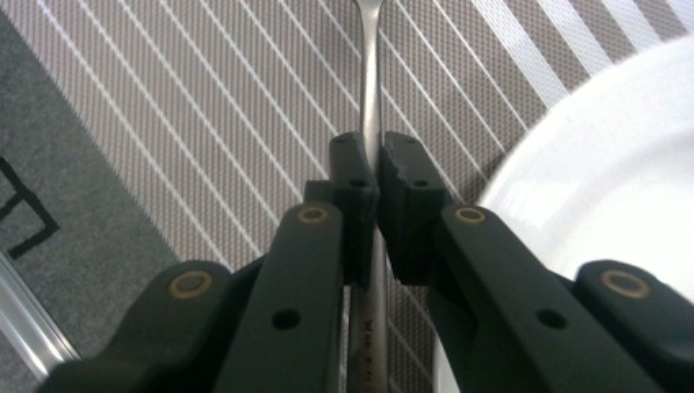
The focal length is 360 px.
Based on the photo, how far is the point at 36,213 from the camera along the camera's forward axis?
2.174 ft

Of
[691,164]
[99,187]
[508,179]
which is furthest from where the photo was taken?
[99,187]

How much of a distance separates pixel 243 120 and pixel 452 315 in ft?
0.322

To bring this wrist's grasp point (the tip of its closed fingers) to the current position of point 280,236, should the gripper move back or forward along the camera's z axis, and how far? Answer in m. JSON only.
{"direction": "back", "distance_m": 0.035}

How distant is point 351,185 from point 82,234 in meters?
0.773

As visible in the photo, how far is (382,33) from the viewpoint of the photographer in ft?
0.442

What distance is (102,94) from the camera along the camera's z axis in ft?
0.420

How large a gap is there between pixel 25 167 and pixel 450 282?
2.825 ft

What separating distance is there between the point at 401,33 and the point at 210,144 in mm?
83

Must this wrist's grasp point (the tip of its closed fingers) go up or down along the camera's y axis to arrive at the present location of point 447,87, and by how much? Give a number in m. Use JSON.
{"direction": "up", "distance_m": 0.037}

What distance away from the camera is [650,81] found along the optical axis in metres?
0.105

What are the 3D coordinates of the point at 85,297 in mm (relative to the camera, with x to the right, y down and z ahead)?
(-495, 190, 667)

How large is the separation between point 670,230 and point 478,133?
8.2 cm

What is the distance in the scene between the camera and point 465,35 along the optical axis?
136mm

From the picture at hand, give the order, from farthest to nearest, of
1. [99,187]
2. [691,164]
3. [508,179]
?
[99,187], [691,164], [508,179]

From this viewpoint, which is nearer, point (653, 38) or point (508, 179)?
point (508, 179)

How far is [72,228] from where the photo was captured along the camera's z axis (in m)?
0.666

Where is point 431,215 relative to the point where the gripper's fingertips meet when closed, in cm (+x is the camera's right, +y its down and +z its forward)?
(1.5, 0.9, -2.4)

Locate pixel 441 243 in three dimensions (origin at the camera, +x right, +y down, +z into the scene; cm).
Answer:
(2.1, 1.0, 7.8)

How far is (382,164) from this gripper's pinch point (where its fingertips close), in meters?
0.008

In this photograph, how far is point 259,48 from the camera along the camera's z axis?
132mm

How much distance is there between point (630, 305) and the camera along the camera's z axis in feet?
0.191

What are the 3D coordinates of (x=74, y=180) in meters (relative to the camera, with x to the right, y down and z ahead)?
(-0.517, -0.030, 0.667)

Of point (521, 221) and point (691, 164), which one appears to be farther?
point (691, 164)

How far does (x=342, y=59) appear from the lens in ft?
0.438

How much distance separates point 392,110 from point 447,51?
32mm

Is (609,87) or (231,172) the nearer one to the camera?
(609,87)
